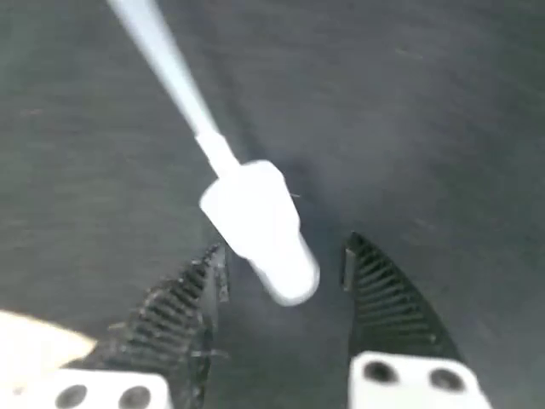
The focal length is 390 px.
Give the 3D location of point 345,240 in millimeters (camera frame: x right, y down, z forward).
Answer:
(26, 13, 128)

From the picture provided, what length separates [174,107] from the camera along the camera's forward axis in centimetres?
11.0

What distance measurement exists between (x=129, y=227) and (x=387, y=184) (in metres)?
0.084

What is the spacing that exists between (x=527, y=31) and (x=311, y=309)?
0.364 feet

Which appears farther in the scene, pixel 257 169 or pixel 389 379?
pixel 257 169

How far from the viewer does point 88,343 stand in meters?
0.142

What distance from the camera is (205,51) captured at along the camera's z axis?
0.105m

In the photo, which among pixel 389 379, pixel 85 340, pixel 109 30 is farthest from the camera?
pixel 85 340

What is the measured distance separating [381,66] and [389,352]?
76 mm

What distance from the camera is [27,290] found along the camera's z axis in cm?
13.0

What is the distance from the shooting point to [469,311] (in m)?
0.150

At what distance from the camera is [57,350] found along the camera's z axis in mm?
141

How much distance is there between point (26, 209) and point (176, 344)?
6.8 cm

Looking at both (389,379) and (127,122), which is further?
(127,122)

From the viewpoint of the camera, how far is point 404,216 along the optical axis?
131 mm

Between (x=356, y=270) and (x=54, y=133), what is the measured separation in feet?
0.310

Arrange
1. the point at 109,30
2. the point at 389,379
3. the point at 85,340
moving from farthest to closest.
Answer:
1. the point at 85,340
2. the point at 109,30
3. the point at 389,379

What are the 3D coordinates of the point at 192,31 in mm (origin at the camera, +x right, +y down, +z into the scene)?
(-20, -45, 102)

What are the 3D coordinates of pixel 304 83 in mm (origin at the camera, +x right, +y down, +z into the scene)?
(11, -33, 110)

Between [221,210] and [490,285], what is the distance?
0.345 ft

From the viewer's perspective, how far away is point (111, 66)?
10.4cm

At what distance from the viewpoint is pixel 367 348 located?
0.085 meters
